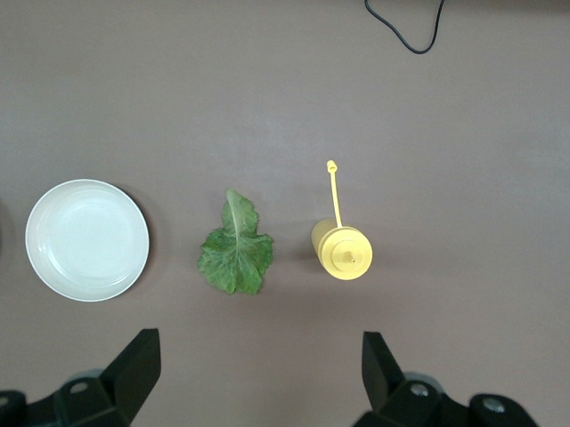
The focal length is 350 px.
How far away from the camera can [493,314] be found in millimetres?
584

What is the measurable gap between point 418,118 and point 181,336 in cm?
53.8

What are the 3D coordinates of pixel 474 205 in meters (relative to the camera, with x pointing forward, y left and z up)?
(0.570, -0.311, 0.017)

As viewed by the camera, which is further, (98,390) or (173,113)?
(173,113)

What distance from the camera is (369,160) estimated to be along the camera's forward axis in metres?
0.56

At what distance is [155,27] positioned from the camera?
1.801ft

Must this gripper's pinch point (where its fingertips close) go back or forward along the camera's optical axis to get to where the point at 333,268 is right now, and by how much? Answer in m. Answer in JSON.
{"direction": "forward", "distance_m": 0.248}

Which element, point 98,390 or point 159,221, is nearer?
point 98,390

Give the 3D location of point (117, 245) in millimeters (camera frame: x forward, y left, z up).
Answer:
(567, 281, -51)

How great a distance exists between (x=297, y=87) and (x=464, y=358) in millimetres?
540

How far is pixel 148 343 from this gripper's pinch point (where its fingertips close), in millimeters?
53

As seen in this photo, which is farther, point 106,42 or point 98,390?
point 106,42

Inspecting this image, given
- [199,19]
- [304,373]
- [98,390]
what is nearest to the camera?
[98,390]

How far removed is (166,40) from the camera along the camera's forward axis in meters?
0.55

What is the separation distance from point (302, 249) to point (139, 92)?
14.57 inches

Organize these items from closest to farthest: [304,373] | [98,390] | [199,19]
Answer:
[98,390] < [199,19] < [304,373]

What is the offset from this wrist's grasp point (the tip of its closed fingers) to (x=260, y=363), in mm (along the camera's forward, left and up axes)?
(426, 35, -196)

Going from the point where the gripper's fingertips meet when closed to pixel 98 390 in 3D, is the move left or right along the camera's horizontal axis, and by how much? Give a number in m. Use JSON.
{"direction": "left", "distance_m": 0.048}

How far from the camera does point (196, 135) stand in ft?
1.84

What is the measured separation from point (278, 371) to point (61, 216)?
1.459ft

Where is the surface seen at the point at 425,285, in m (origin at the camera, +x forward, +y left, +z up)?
(0.580, -0.233, -0.119)

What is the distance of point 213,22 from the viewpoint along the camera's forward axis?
0.55 metres

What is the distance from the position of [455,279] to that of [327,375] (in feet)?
0.90

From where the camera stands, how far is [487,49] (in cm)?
55.2

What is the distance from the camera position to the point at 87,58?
0.55m

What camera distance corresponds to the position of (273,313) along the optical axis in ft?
1.92

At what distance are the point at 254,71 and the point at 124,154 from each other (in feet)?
0.82
